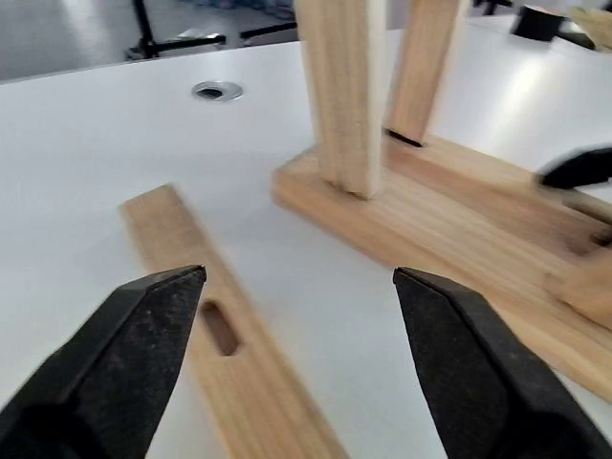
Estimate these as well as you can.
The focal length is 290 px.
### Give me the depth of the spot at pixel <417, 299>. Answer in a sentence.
The z-distance from the camera to the spot at pixel <417, 299> is 3.3in.

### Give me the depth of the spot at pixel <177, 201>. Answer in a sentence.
The z-distance from the camera to the spot at pixel <177, 201> is 7.3in.

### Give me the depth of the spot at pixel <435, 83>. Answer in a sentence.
The z-distance from the camera to the spot at pixel <435, 83> is 8.3in.

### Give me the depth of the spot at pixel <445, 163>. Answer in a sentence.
The z-distance from the camera to the spot at pixel <445, 163> is 9.0in.

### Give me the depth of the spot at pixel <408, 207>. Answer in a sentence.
The z-distance from the camera to the spot at pixel <408, 207> is 7.6in.

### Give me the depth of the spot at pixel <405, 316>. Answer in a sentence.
The z-distance from the camera to the spot at pixel <405, 316> is 3.6in.

